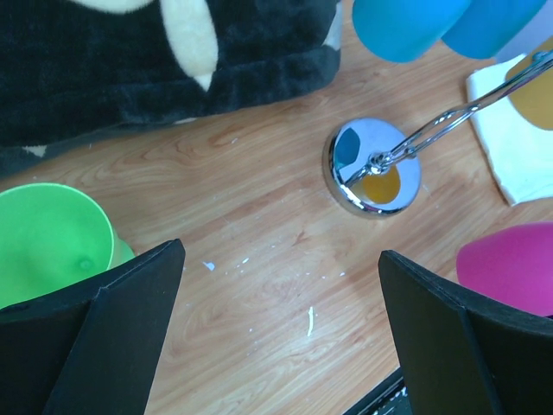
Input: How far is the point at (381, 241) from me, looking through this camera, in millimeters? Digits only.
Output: 459
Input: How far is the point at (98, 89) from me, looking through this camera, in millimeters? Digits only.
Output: 256
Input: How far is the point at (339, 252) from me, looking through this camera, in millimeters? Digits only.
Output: 438
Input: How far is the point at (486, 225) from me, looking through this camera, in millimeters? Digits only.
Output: 520
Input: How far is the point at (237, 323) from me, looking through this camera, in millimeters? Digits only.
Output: 382
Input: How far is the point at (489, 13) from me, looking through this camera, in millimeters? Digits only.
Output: 299
